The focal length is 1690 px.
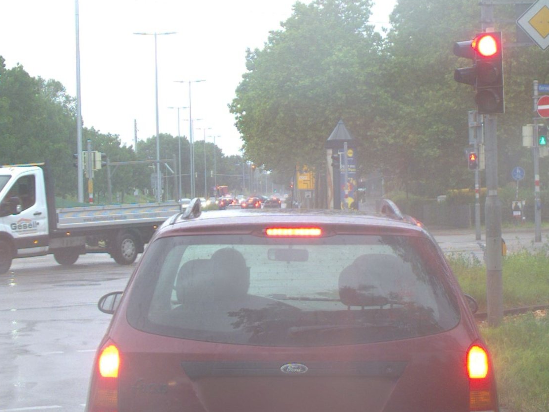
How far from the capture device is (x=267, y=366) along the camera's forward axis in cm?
610

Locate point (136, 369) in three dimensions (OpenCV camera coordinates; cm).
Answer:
(-50, 59, 613)

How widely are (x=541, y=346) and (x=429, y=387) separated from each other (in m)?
7.42

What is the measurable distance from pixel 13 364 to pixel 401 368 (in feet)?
4.62

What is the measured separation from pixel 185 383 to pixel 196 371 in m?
0.06

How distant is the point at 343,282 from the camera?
611cm

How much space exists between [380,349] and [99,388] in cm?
103

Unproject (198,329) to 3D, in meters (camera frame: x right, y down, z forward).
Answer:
(-0.28, 0.45, 6.20)

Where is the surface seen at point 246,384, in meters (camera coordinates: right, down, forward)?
(-0.10, 0.64, 6.09)

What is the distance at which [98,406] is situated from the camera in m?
6.13

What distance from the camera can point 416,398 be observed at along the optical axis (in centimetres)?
607

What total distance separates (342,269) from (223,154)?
1.99 feet

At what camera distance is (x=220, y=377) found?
20.0 ft

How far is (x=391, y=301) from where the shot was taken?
6174mm

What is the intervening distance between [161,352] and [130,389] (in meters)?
0.40

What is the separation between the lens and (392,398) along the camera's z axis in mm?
6109

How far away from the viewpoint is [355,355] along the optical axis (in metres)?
6.11

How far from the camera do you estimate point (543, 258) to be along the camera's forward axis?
24.0 metres
